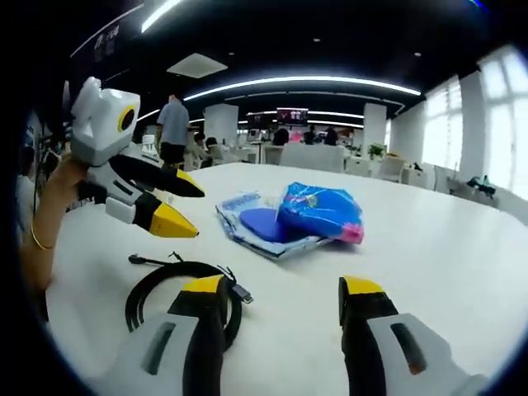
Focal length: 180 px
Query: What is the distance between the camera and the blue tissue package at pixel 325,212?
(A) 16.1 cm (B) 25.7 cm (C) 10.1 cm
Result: B
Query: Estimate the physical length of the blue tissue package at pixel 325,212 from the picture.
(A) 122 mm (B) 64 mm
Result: A
